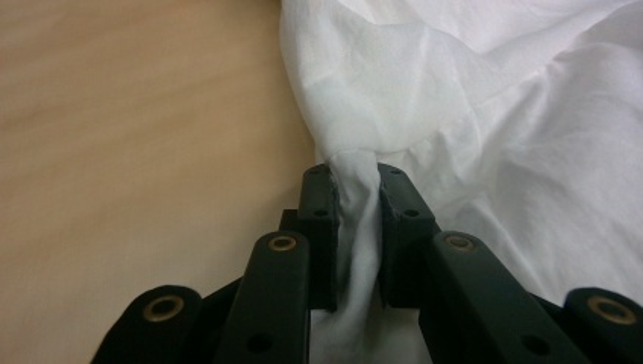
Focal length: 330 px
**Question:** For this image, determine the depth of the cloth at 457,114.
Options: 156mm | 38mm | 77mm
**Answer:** 156mm

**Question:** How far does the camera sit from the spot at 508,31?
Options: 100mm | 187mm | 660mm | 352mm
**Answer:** 187mm

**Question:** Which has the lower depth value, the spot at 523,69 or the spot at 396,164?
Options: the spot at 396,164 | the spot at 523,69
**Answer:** the spot at 396,164

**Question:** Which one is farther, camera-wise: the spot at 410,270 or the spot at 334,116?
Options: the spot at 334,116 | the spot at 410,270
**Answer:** the spot at 334,116

